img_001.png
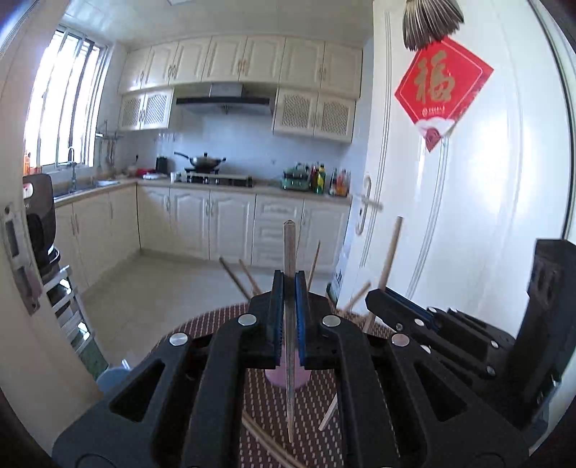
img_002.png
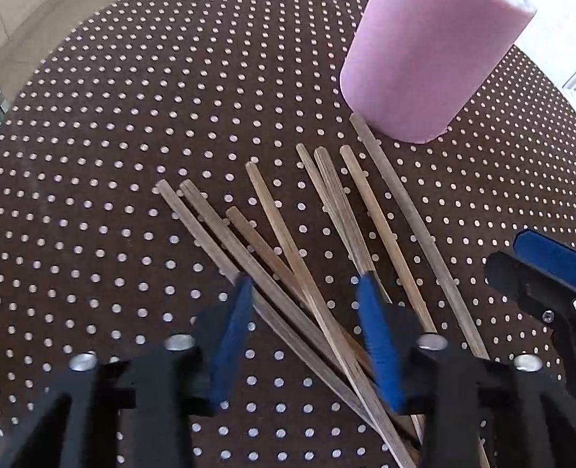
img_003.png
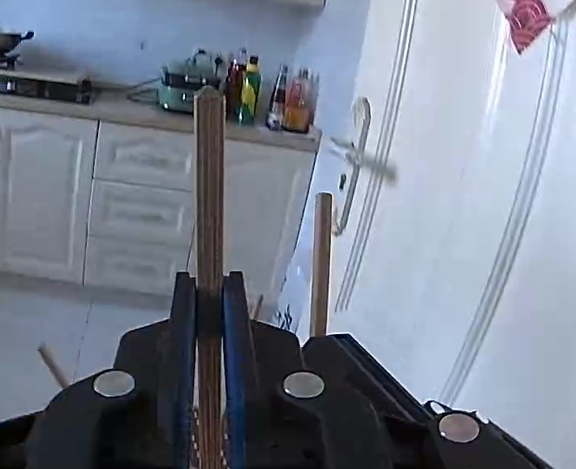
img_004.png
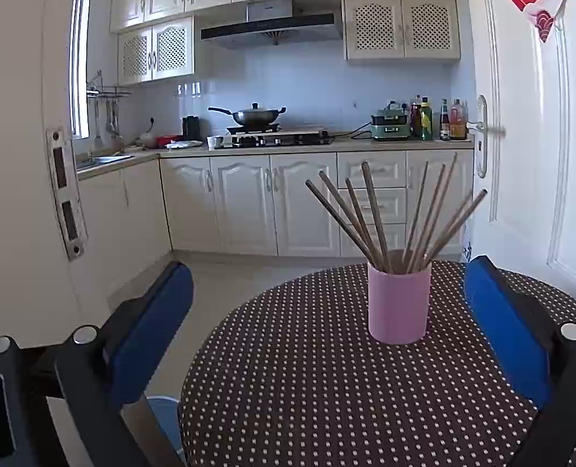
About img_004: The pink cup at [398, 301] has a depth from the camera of 40 centimeters.
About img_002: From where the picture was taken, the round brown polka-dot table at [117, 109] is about 17 centimeters away.
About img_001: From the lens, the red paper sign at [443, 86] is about 42 centimeters away.
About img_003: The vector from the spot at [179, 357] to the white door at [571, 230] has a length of 50 centimeters.
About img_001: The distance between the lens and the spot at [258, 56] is 164 centimeters.
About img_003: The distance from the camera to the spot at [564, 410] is 46 centimeters.
